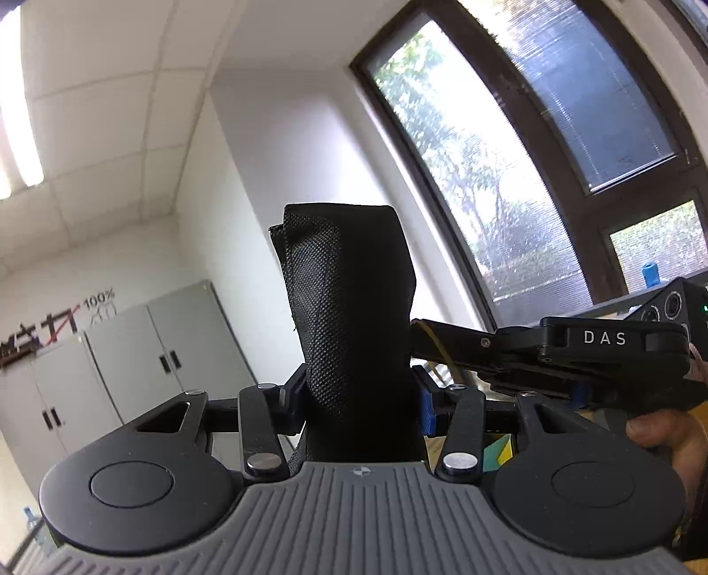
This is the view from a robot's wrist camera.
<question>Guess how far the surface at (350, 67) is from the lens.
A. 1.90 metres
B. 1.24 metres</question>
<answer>A</answer>
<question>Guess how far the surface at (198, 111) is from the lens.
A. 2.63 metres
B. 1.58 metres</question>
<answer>B</answer>
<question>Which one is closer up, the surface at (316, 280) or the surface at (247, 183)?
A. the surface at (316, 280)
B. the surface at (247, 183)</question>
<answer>A</answer>
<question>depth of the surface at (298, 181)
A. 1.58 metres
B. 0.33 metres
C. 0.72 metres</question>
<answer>A</answer>
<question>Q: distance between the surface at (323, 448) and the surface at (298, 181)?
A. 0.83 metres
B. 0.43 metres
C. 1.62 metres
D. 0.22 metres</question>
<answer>C</answer>
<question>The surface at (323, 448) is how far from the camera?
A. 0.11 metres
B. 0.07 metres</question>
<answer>A</answer>
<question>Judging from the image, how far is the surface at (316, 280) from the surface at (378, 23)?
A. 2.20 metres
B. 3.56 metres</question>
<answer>A</answer>
